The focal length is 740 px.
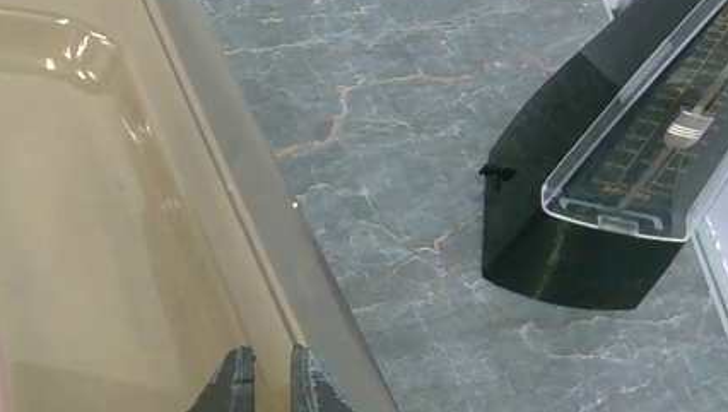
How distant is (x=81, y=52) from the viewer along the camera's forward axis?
0.768 ft

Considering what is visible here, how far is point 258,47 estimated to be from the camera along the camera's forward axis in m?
0.474

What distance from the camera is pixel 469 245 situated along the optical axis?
1.400ft

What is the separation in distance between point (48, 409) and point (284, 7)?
14.37 inches

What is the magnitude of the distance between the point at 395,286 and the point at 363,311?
25 mm

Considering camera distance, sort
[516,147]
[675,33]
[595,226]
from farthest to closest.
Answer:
1. [516,147]
2. [595,226]
3. [675,33]

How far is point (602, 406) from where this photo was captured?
0.390 m

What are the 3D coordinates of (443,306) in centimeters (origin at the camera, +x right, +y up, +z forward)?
(4.2, -5.5, 40.2)

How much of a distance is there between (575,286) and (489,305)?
0.149ft

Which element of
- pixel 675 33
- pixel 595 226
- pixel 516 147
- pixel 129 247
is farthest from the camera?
pixel 516 147

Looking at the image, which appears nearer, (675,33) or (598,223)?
(675,33)

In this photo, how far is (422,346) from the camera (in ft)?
1.268

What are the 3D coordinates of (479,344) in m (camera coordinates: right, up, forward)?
(0.060, -0.074, 0.394)

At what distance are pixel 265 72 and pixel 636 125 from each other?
8.77 inches

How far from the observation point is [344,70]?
0.477 metres

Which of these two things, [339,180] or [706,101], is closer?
[706,101]

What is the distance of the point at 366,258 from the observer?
0.408 metres

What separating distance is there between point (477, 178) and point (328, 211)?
0.095m

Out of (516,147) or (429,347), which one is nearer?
(429,347)

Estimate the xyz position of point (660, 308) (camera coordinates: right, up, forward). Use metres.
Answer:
(0.165, -0.059, 0.431)

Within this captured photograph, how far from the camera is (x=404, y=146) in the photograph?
45.5cm

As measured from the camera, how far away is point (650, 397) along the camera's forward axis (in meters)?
0.400
